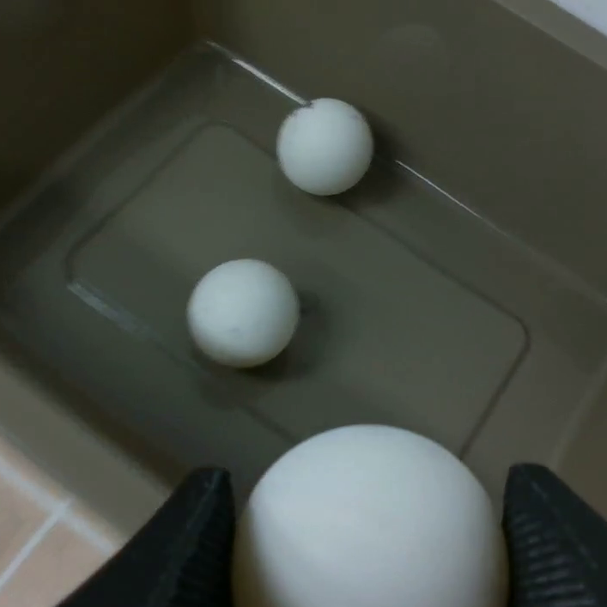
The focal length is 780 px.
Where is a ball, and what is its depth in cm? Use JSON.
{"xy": [325, 138], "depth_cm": 31.8}
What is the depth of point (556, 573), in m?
0.091
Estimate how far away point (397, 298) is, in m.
0.332
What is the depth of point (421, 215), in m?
0.352
